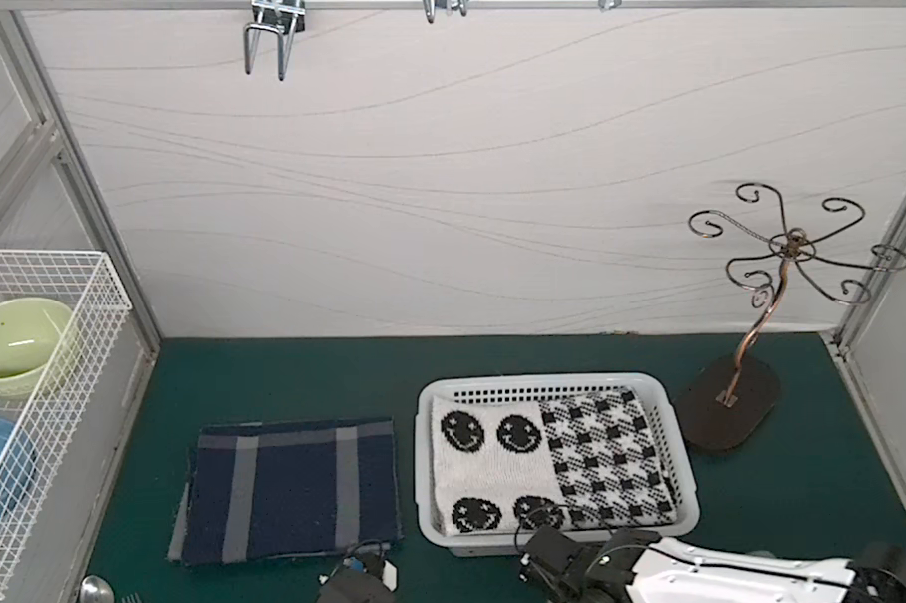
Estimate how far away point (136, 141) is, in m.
0.98
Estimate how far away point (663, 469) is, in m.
0.95
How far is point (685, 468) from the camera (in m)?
0.94
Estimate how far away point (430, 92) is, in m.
0.94
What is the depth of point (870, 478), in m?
1.06
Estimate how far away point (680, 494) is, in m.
0.93
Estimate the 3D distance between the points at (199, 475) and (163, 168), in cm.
42.9
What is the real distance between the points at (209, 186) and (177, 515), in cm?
46.2
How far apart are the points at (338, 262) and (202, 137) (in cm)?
26.3
